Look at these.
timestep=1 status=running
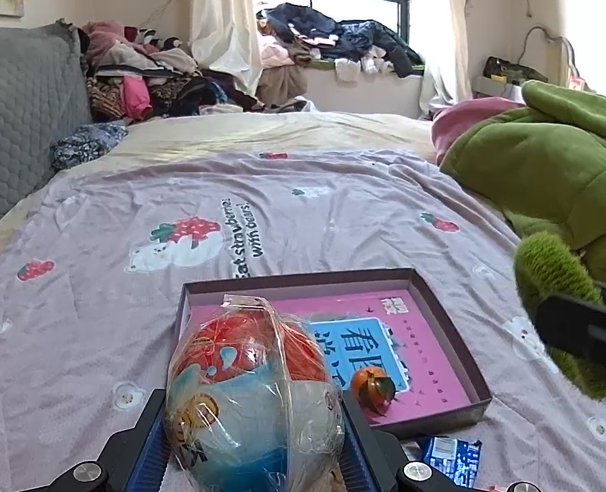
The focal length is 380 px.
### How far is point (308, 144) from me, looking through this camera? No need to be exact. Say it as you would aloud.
One hundred fourteen centimetres

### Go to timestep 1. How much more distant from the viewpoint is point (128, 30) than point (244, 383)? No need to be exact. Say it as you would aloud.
One hundred sixty centimetres

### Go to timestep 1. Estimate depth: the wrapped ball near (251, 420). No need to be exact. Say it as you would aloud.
Eight centimetres

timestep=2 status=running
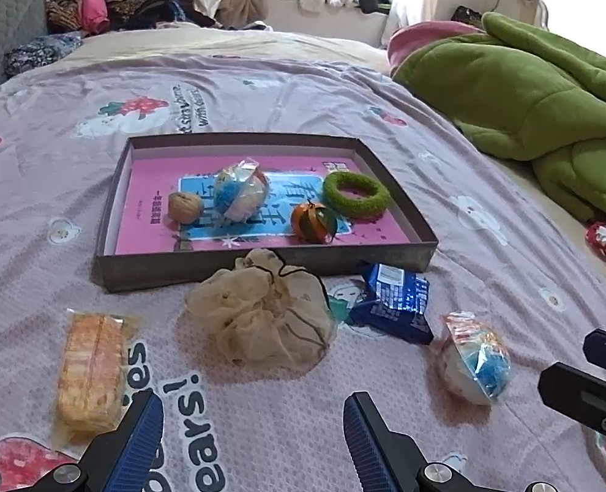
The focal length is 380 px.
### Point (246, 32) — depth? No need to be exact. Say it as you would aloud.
One hundred forty-one centimetres

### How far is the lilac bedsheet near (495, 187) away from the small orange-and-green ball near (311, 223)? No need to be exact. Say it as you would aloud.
Thirty-six centimetres

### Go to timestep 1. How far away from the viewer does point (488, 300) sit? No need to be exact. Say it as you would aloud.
Forty-eight centimetres

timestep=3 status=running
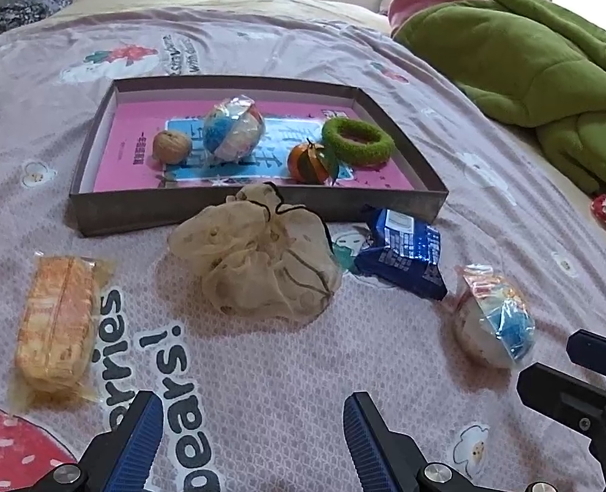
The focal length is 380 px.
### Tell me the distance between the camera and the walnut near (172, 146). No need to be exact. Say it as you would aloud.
Twenty-nine centimetres

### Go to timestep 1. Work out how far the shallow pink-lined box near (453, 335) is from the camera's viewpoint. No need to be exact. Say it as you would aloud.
Thirty-nine centimetres

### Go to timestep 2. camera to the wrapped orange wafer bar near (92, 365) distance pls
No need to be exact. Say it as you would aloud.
Nineteen centimetres

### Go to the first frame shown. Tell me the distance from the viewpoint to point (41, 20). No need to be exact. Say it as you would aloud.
One hundred twenty-nine centimetres

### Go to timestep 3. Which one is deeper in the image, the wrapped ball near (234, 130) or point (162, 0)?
Point (162, 0)

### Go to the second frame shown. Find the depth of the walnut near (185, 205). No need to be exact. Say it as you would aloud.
Thirty-three centimetres

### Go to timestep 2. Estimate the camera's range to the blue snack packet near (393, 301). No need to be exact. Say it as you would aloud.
Twenty-seven centimetres

